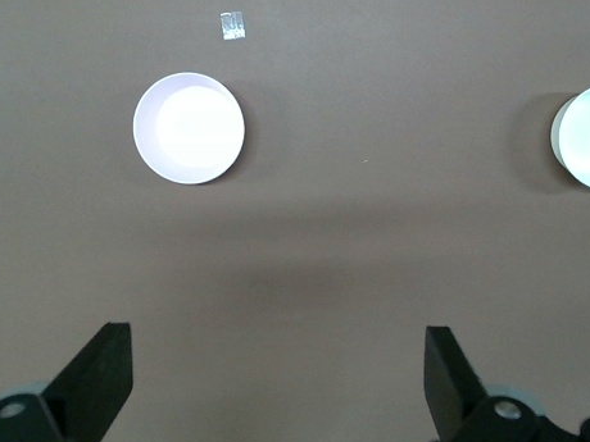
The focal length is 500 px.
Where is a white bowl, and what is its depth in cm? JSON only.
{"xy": [189, 126], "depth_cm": 57.3}
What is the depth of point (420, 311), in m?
0.600
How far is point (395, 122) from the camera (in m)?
0.575
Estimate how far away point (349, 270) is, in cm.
59.4
